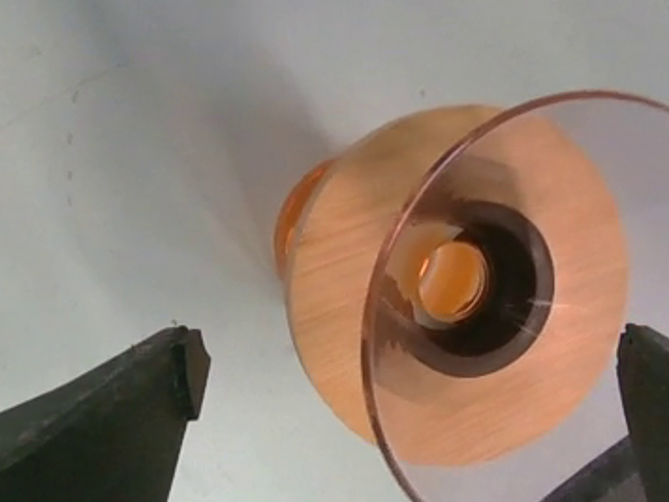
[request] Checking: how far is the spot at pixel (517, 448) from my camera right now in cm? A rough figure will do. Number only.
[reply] 24
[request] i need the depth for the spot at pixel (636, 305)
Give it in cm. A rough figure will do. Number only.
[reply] 24
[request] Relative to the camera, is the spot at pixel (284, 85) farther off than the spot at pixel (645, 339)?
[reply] yes
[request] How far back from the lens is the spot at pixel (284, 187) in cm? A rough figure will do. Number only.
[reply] 36
